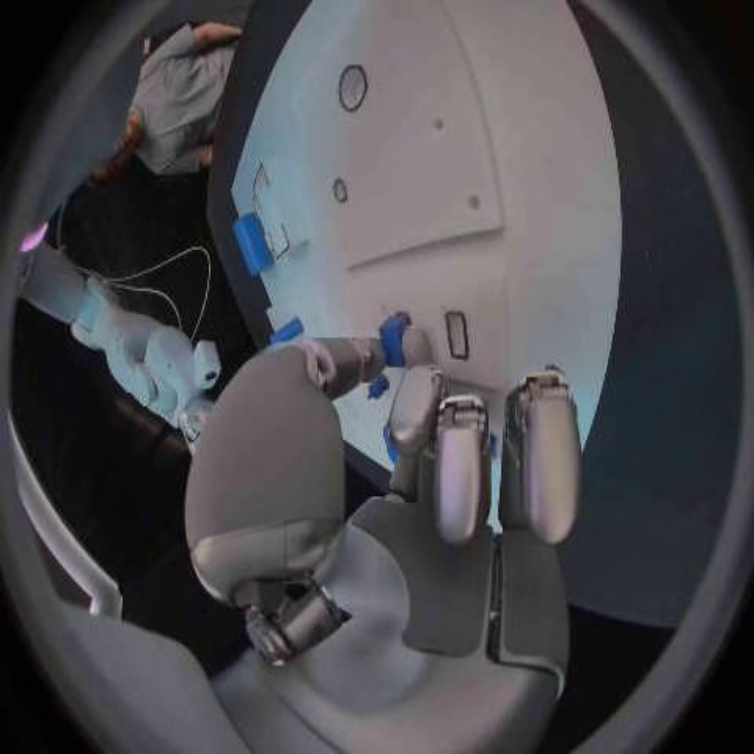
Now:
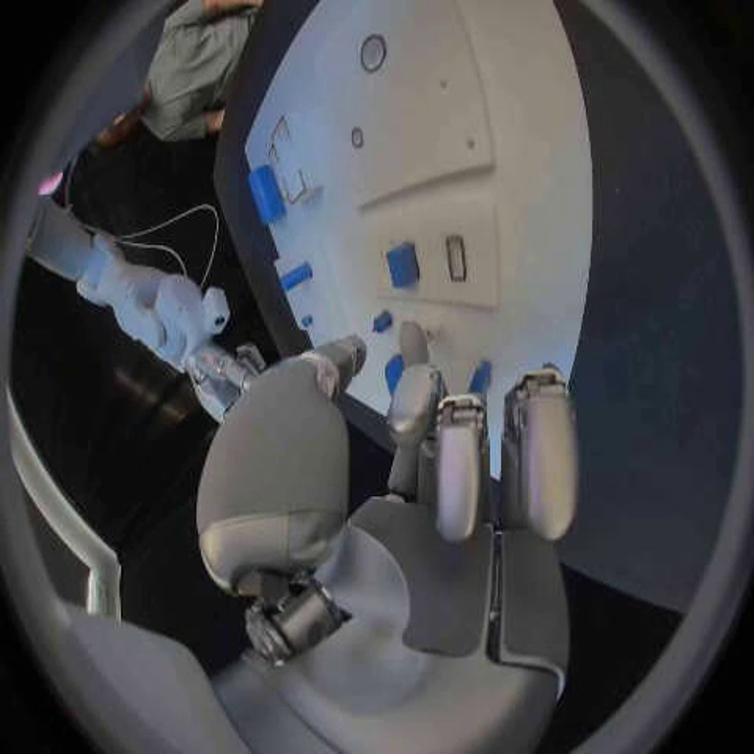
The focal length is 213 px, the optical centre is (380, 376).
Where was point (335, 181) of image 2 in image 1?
[321, 237]
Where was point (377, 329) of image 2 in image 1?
[373, 394]
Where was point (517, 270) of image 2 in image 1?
[527, 348]
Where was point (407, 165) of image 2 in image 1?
[399, 226]
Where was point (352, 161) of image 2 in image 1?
[337, 216]
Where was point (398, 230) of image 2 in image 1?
[391, 297]
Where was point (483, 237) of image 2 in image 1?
[488, 313]
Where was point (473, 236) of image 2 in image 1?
[477, 311]
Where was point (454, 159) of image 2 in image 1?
[455, 221]
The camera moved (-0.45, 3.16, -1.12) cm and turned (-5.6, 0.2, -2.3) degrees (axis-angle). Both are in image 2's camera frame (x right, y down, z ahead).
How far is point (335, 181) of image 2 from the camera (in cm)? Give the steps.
Same point in image 1: (321, 237)
Lens distortion: too large to triangulate
Estimated depth: about 15.4 cm
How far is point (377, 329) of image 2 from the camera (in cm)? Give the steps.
Same point in image 1: (373, 394)
Lens distortion: too large to triangulate
Estimated depth: about 19.9 cm
